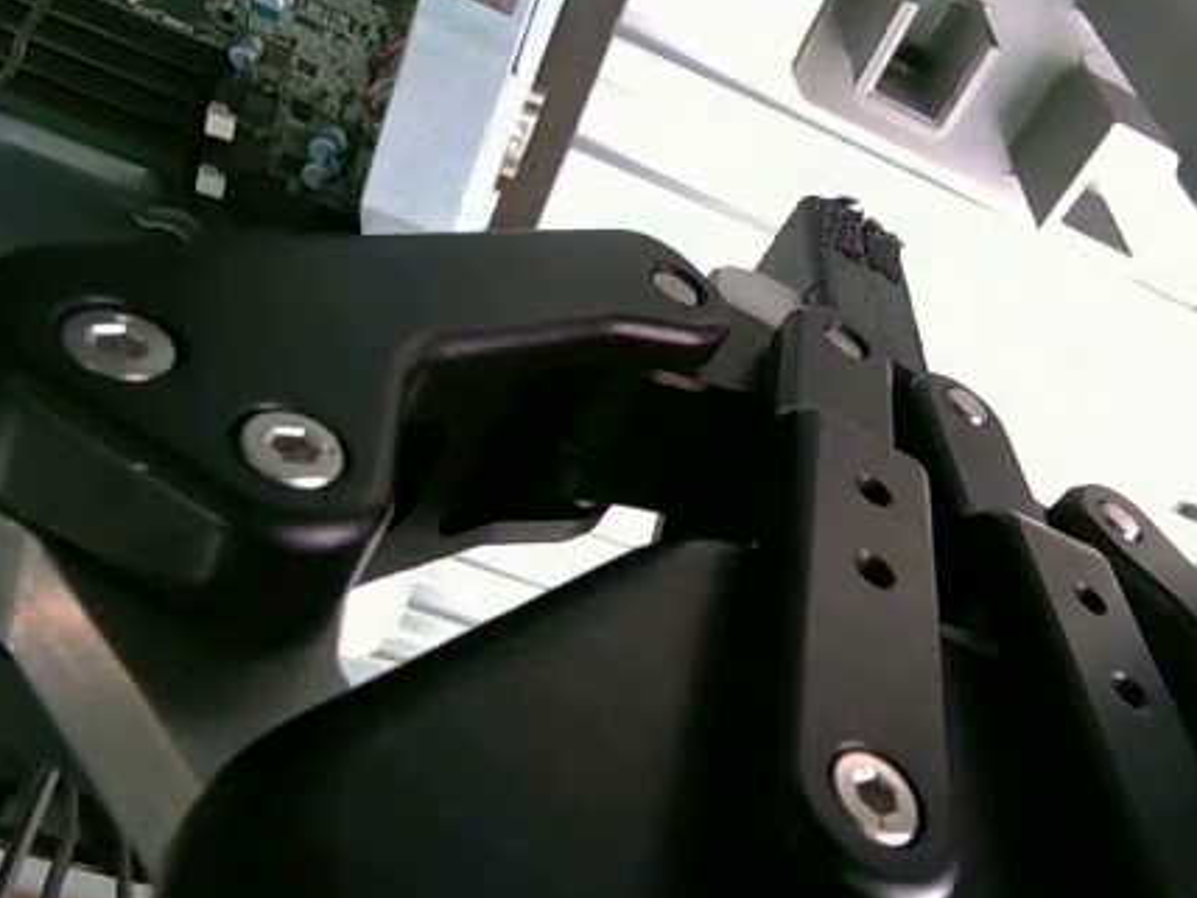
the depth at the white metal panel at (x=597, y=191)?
14.4 inches
